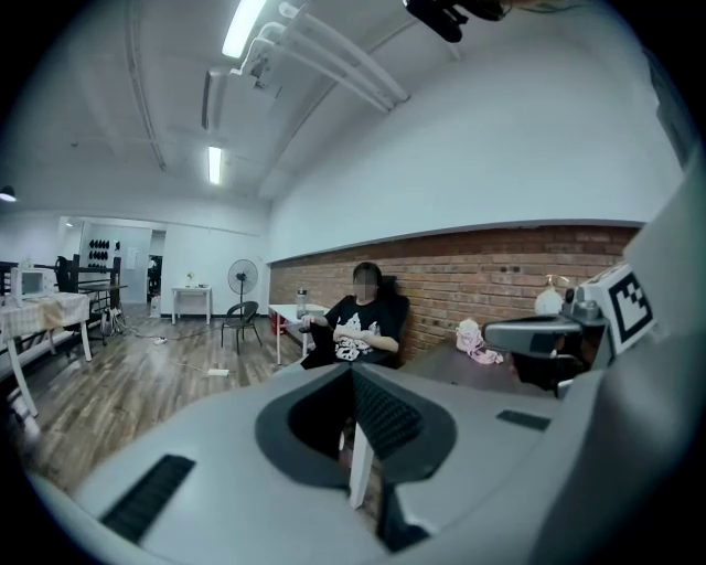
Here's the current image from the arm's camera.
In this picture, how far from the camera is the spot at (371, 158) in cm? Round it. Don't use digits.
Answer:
One hundred thirty centimetres.
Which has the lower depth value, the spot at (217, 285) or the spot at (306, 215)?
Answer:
The spot at (306, 215).
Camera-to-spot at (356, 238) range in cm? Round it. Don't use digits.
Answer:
One hundred thirty-nine centimetres.
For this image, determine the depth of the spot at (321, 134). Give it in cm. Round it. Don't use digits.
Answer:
One hundred eighty-three centimetres.
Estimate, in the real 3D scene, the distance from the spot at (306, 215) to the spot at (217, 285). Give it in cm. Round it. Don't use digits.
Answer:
Two hundred fifty-two centimetres.
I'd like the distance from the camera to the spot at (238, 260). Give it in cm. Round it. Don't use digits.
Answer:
Three hundred five centimetres.
